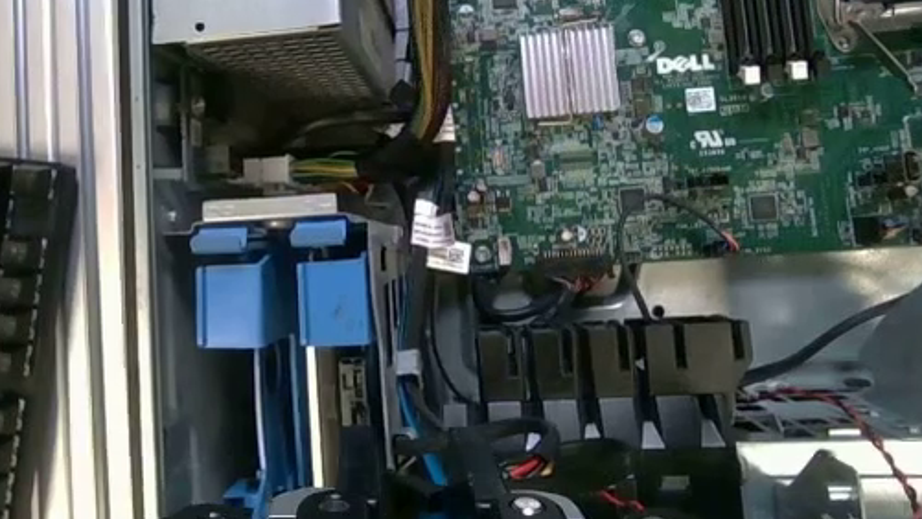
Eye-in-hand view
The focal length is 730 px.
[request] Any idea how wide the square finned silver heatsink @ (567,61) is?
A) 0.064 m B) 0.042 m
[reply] B) 0.042 m
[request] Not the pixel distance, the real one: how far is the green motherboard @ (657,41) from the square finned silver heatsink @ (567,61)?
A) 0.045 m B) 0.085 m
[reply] A) 0.045 m
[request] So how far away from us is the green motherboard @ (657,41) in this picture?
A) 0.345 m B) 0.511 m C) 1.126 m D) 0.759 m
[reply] A) 0.345 m
